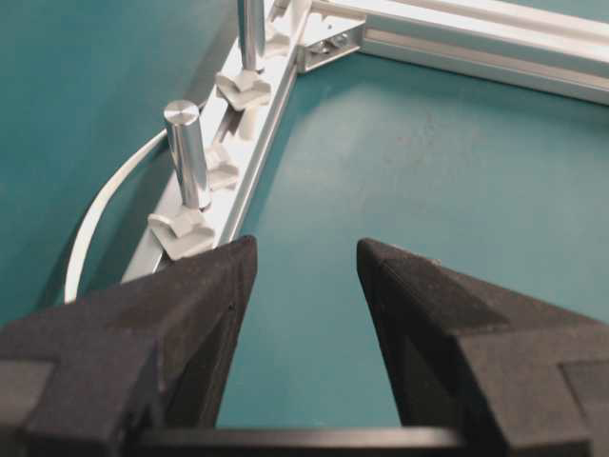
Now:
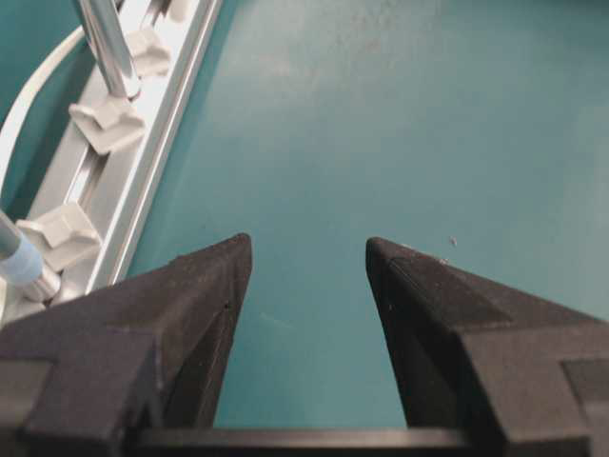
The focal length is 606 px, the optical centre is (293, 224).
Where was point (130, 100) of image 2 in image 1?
[201, 211]
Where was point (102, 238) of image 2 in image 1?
hidden
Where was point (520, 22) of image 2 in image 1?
[551, 147]
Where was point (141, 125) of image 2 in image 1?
[211, 234]
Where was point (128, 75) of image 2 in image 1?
[203, 188]
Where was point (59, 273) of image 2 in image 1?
hidden
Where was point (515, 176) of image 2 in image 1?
[552, 291]
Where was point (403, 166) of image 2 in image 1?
hidden
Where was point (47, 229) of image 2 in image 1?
hidden
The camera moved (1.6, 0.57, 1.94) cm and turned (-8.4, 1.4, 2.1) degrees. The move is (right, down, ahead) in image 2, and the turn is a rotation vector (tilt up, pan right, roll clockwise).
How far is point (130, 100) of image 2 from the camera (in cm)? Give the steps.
Match in image 1: (201, 211)
Lens distortion: small
Without the rotation = (201, 211) rotated by (8.4, -1.4, -2.1) degrees = (182, 125)
Disparity in x = 182 - 130 = 52 px
Pixels from centre = 182 - 293 = -111 px
Depth = (focal length × move right - pixels from centre × move ahead) / disparity = (606 × 1.6 - (-111) × 1.94) / 52 = (969.6 - (-215.34)) / 52 = 1184.94 / 52 = 22.8 cm
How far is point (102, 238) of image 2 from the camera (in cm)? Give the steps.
Match in image 1: hidden, so can't triangulate
Depth by eye ≈ 20.2 cm
